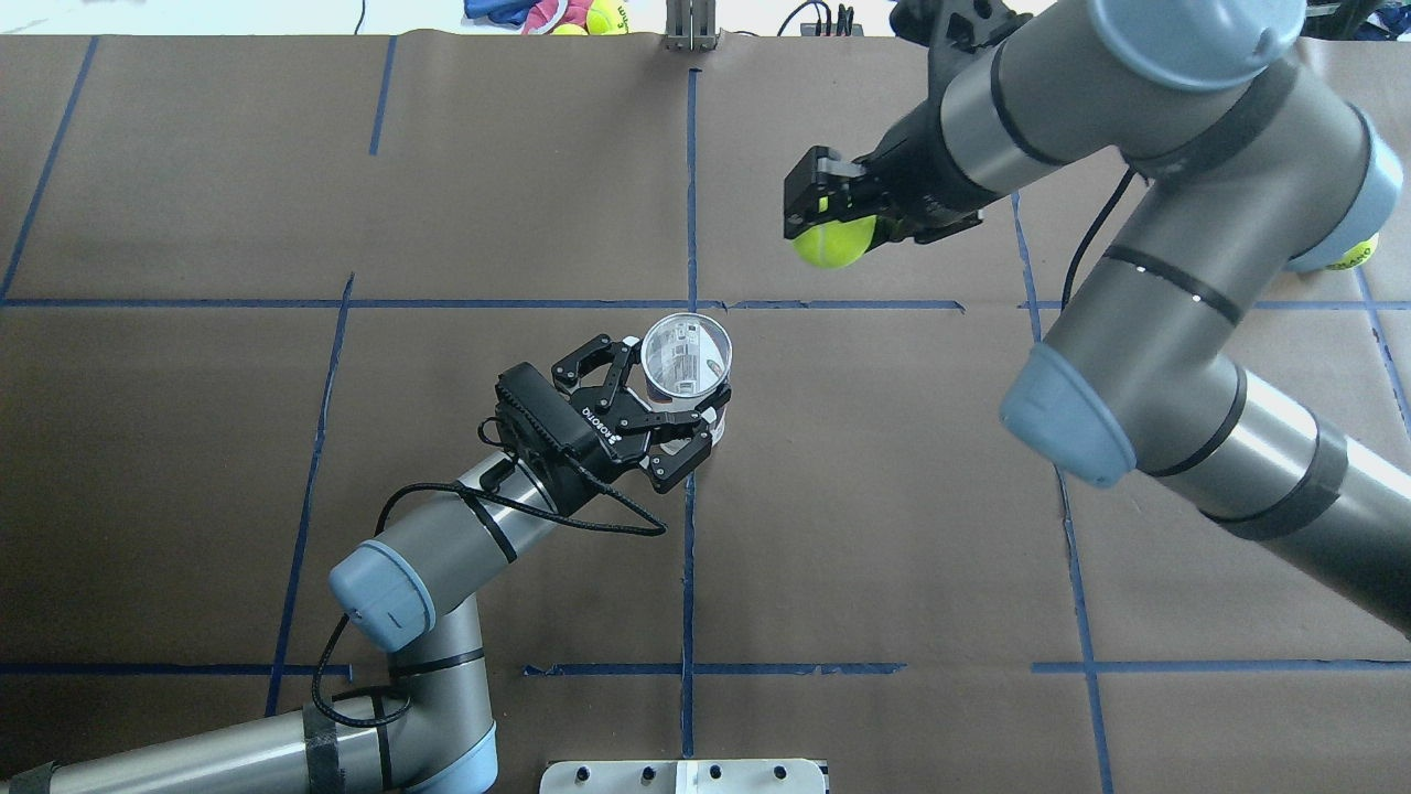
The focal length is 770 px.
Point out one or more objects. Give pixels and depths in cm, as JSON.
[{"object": "pink cloth", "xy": [577, 11], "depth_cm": 115.4}, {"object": "spare tennis balls on desk", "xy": [604, 17], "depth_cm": 111.0}, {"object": "blue cloth", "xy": [503, 13], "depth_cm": 117.9}, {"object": "aluminium frame post", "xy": [689, 23], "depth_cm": 99.1}]
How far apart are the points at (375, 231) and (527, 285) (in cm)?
20.4
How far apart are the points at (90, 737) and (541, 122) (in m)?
0.81
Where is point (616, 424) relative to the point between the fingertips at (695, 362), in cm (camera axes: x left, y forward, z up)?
6.2, -5.0, -5.2
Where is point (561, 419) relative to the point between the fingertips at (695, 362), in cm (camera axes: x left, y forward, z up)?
8.8, -14.6, -4.5
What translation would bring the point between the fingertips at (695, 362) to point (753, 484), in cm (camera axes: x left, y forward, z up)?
-6.0, 15.1, -12.4
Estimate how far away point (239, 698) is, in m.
0.74
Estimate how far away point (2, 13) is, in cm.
115.4
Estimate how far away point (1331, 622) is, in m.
0.78
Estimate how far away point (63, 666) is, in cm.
74.9
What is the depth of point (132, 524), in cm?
79.8
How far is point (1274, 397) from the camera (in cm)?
40.0
